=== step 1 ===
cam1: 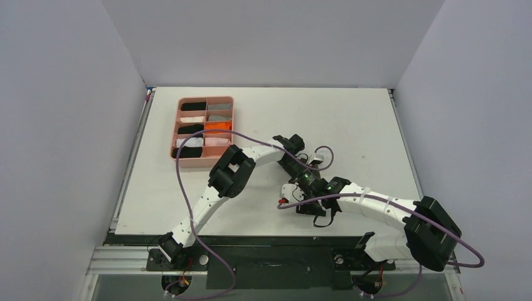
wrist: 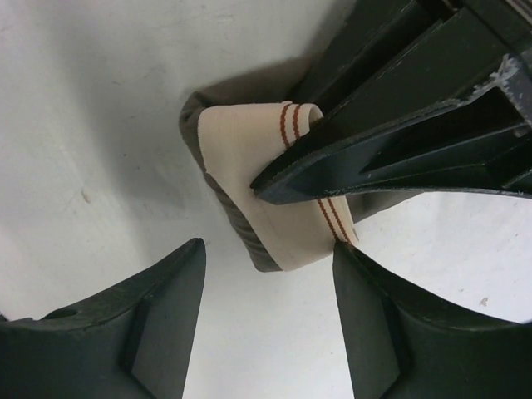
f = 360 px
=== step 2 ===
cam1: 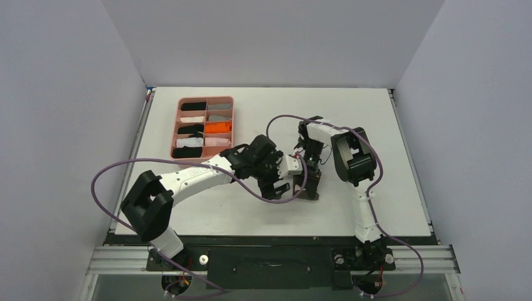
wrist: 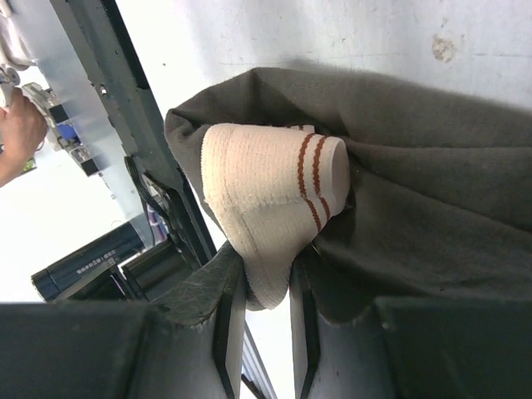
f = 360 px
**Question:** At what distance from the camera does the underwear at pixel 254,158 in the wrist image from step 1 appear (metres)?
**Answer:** 0.118 meters

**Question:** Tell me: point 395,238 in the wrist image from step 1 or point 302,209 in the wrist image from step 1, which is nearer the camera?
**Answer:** point 302,209 in the wrist image from step 1

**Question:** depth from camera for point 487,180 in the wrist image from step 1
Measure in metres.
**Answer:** 0.119 meters

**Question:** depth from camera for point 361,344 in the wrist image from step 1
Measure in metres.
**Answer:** 0.097 meters

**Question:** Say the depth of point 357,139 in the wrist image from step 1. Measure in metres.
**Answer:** 0.097 meters

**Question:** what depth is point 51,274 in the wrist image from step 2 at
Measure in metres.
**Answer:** 0.681 meters

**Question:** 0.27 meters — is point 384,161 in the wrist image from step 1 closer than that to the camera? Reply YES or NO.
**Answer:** YES

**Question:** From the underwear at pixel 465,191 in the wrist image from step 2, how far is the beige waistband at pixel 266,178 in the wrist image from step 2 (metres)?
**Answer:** 0.043 meters

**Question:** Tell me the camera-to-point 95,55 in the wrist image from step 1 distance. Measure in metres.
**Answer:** 0.109 meters

